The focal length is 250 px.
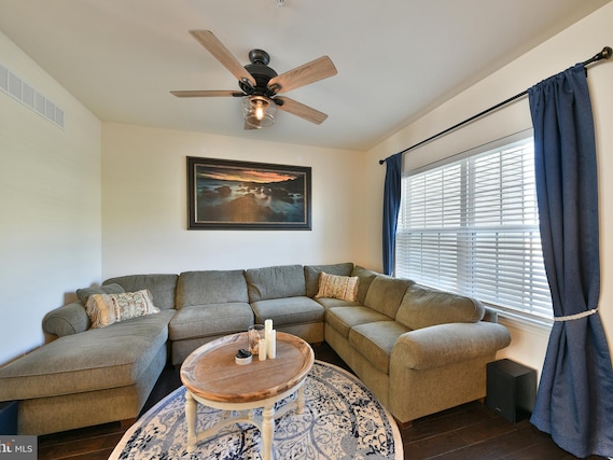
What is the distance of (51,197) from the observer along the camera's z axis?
216 centimetres

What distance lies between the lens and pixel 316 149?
3798 mm

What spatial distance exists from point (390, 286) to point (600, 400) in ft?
5.04

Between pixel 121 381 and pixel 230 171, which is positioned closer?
pixel 121 381

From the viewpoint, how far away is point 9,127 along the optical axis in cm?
177

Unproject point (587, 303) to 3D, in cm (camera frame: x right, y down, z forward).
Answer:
(170, 44, 148)

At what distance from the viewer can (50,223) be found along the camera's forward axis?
7.05ft

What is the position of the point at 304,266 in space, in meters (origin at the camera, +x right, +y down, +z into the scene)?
(-0.03, 0.53, 3.59)

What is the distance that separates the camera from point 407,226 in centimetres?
317

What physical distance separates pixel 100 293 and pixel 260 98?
2.35 meters

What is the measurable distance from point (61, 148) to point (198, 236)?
1541mm

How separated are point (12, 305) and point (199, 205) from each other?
1843mm

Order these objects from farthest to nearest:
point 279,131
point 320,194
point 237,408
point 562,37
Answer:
point 320,194 > point 279,131 > point 562,37 > point 237,408

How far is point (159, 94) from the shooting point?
2357mm

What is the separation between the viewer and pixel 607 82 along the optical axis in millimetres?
1428

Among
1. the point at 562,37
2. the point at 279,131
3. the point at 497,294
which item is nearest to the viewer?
the point at 562,37

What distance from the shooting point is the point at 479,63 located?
190cm

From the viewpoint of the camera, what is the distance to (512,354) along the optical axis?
1.93 meters

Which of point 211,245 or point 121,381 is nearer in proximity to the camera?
point 121,381

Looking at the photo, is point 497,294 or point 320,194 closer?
point 497,294

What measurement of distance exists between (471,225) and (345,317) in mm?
1487

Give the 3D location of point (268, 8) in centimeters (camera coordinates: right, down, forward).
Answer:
(-22, -130, 144)

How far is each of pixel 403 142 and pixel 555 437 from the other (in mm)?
2876
